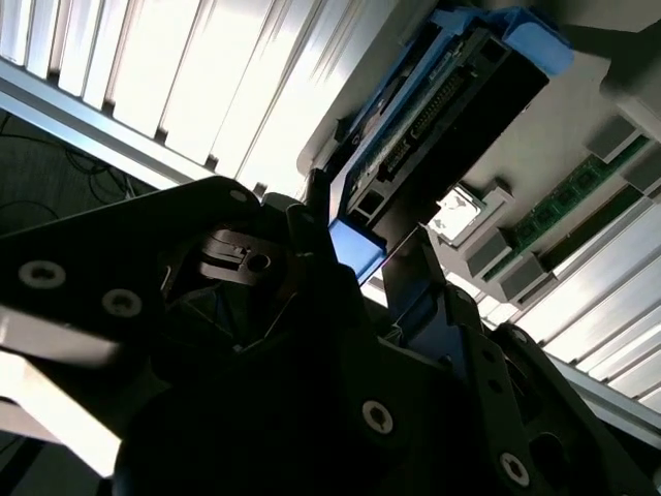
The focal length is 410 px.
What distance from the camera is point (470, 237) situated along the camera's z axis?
29.2cm

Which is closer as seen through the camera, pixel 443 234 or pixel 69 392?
pixel 69 392

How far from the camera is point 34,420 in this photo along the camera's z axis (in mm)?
71

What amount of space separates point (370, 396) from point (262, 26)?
0.243m

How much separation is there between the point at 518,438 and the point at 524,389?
1.27 inches

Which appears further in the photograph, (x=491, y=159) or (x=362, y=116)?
(x=491, y=159)

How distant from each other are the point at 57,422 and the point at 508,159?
0.272 meters

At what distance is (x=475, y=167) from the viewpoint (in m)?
0.272

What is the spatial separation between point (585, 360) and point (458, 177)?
33.0cm

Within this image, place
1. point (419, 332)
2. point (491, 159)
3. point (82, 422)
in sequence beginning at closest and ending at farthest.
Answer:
point (82, 422)
point (419, 332)
point (491, 159)

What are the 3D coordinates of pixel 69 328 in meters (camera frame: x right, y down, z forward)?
(-0.039, 0.012, 0.060)

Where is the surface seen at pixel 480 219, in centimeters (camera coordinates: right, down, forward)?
(10.5, -1.8, 28.2)

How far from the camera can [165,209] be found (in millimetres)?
92

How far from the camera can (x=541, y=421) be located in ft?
0.309

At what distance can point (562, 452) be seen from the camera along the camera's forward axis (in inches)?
3.42

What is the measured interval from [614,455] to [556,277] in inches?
9.03

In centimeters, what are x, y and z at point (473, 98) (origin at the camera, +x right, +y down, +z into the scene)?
(4.0, -4.1, 11.3)

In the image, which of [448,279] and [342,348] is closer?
[342,348]

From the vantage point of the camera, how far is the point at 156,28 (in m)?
0.252

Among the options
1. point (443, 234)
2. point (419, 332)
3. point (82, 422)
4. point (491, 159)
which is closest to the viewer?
point (82, 422)

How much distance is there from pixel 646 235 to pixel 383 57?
0.230 m

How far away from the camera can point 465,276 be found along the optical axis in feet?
1.053

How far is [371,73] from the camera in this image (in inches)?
9.82
